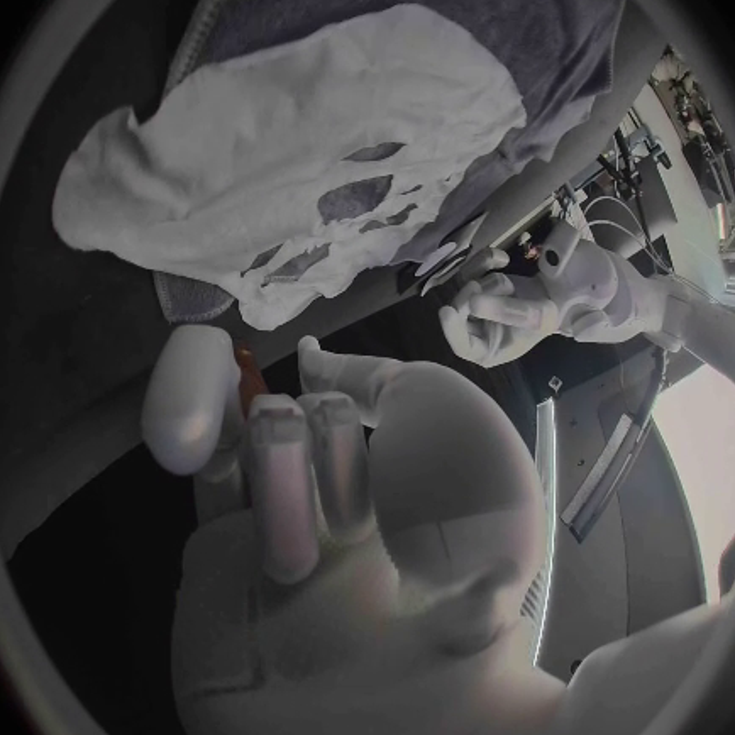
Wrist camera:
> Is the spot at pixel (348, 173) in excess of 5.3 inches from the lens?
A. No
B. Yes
A. No
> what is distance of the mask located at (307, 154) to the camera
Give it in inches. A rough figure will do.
3 inches
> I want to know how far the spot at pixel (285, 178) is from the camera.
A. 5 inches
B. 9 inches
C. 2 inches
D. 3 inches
D. 3 inches
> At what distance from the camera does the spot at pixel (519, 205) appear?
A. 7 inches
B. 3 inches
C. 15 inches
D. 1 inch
C. 15 inches
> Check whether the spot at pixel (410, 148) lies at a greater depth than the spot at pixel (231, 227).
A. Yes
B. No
A. Yes
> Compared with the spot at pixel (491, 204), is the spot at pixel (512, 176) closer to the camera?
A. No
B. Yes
B. Yes
